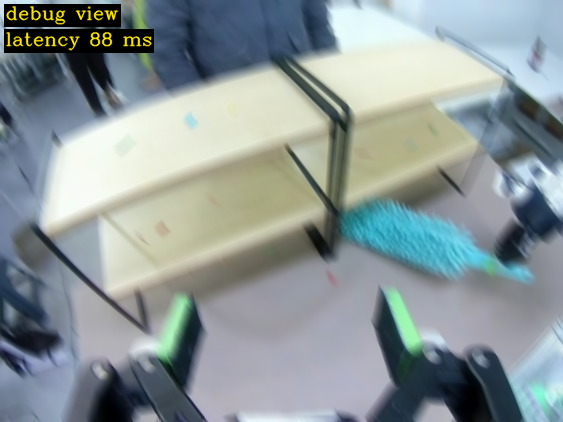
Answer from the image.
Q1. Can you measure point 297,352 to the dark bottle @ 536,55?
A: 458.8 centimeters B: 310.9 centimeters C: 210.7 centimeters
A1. C: 210.7 centimeters

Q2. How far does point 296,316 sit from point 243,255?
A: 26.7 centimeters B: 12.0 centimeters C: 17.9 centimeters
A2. C: 17.9 centimeters

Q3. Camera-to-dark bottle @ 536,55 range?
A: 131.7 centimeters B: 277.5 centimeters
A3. A: 131.7 centimeters

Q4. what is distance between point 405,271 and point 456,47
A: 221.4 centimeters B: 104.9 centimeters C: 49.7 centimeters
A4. C: 49.7 centimeters

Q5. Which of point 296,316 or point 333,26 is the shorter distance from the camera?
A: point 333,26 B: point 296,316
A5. B: point 296,316

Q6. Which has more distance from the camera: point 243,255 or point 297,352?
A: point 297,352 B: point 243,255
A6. B: point 243,255

